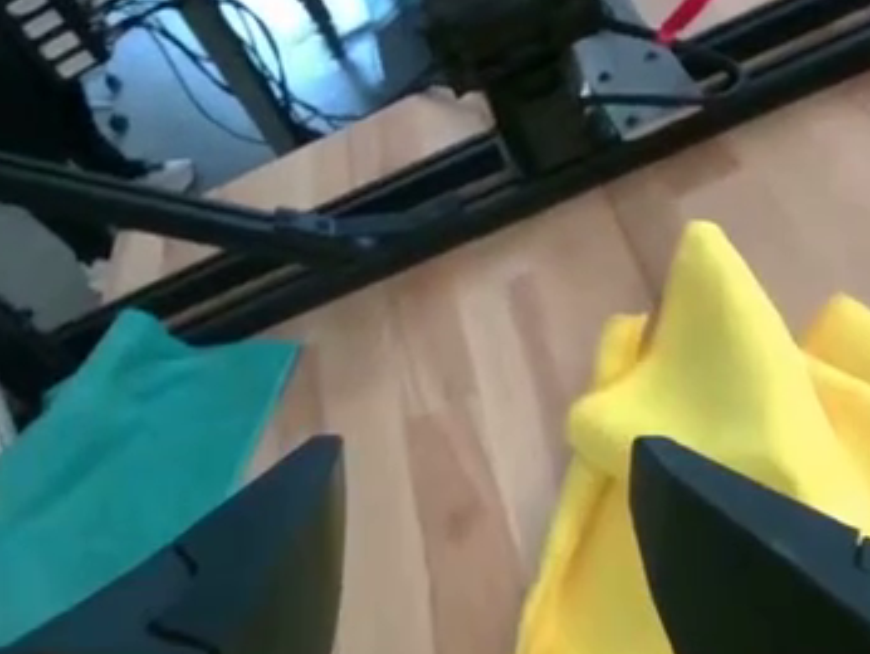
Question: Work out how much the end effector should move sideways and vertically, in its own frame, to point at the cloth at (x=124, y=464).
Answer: left by 0.189m and down by 0.183m

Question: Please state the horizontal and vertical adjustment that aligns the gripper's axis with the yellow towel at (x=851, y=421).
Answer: right by 0.141m and down by 0.078m

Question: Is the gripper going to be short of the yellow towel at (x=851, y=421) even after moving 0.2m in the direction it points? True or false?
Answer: false

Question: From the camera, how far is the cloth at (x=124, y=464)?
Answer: ~0.475m

